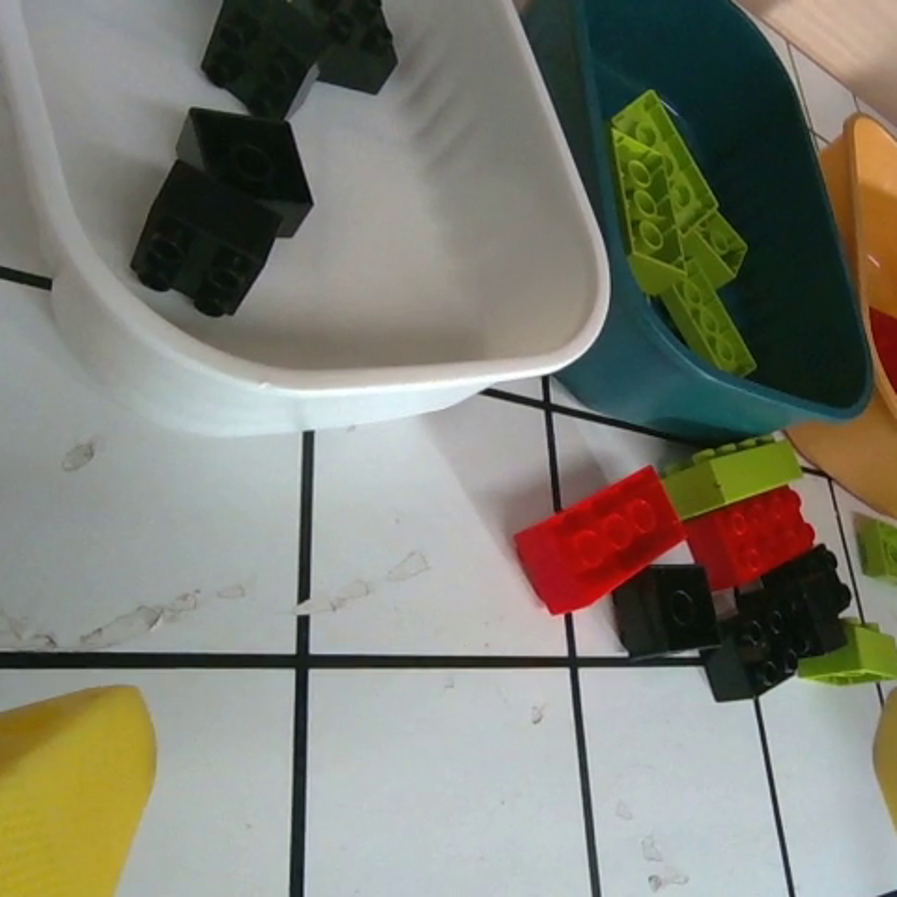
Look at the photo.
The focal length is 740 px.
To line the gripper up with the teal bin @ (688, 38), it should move 0.097 m right and 0.097 m up.
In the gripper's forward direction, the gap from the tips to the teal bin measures 0.385 m.
